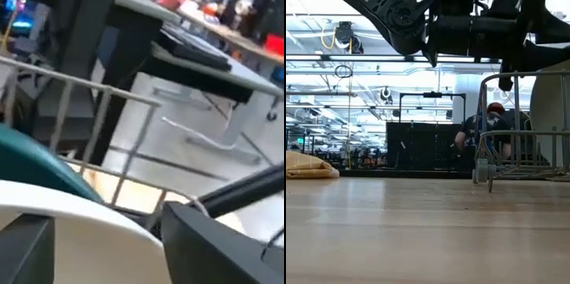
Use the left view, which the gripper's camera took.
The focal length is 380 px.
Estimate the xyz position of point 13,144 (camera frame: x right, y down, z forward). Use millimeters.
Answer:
(-49, 1, 139)

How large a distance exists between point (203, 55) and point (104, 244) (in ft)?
2.82

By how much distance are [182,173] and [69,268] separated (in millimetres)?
2465

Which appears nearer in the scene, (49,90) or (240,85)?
(49,90)

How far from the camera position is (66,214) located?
0.328 feet

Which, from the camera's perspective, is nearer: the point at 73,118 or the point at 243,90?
the point at 73,118

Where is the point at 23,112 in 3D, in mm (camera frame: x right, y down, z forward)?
(-102, -25, 314)

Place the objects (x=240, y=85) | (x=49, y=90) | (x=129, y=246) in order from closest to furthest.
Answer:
(x=129, y=246), (x=49, y=90), (x=240, y=85)

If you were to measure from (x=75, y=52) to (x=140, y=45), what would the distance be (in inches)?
24.12

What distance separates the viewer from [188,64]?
0.92 meters

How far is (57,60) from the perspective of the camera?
312mm

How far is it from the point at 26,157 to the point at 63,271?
0.04 metres

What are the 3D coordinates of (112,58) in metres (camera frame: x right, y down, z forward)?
(-0.073, -0.196, 0.905)

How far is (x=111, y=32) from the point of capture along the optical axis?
915mm

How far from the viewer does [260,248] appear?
79 millimetres

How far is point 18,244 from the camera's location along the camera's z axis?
72 mm

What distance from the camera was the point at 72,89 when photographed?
30.8cm

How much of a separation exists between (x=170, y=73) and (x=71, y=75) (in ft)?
2.07

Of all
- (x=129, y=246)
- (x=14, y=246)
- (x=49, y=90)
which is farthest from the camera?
(x=49, y=90)

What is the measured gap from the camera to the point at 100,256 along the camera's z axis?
124 millimetres

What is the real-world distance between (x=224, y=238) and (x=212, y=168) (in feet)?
9.04

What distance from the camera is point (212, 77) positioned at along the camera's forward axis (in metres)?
0.96
